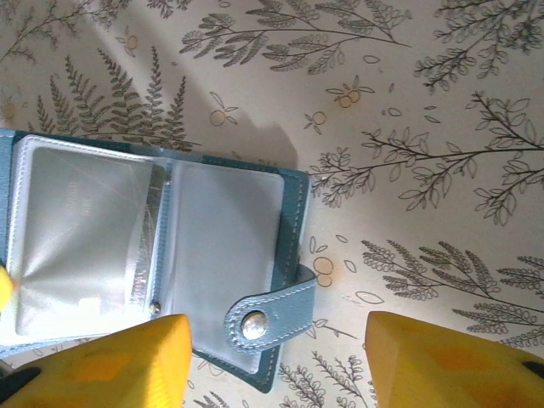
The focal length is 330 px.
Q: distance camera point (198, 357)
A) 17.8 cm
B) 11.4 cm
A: A)
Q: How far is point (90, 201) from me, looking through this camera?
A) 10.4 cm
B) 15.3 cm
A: B)
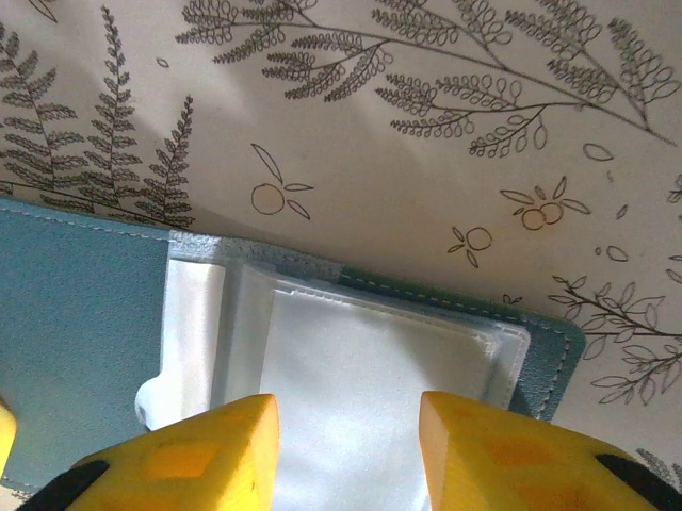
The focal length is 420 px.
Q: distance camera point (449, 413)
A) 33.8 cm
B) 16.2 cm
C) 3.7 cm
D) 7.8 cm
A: D)
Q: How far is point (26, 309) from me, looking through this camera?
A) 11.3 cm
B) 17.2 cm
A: A)
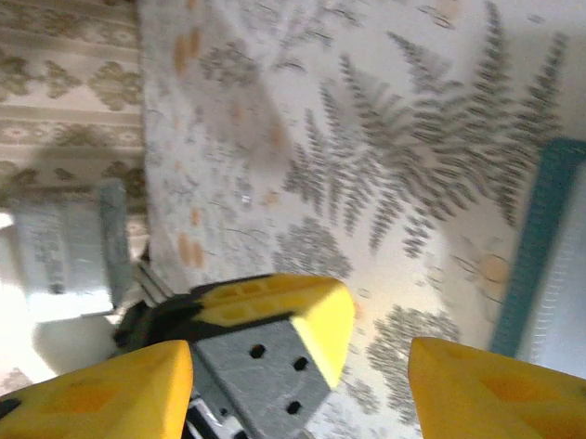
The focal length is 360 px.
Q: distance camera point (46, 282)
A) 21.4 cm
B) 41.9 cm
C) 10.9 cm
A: C)
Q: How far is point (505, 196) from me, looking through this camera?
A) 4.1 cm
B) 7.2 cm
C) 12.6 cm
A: C)
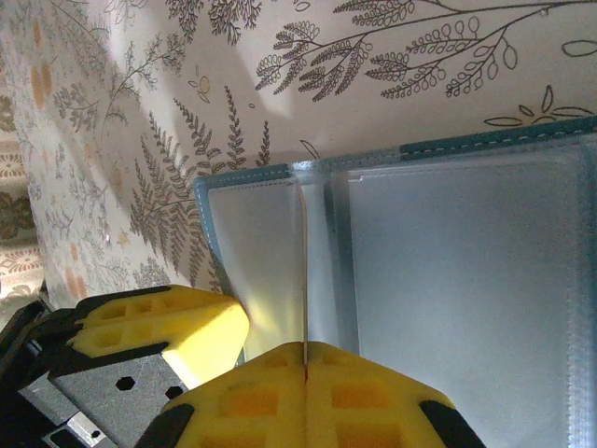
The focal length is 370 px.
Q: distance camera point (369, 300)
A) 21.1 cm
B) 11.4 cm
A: B)
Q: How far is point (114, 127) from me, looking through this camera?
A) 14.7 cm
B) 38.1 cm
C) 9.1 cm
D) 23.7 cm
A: D)
